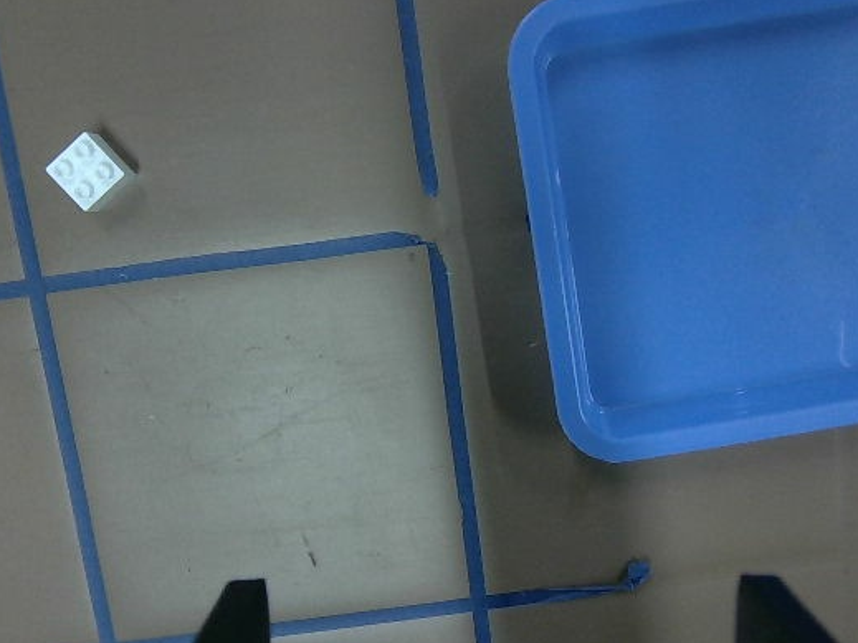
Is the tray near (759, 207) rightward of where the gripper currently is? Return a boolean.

True

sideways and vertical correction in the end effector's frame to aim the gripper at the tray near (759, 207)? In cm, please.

Right 17.5 cm, up 8.7 cm.

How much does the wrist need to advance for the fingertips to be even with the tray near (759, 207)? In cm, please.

About 31.0 cm.

